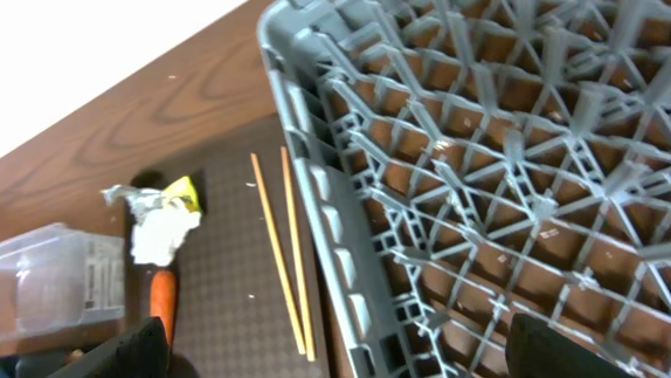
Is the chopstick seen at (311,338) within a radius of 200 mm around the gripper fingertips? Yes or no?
no

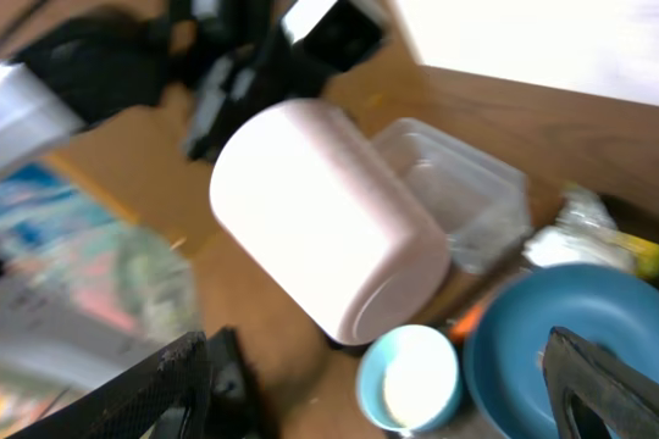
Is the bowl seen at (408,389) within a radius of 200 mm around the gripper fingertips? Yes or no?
no

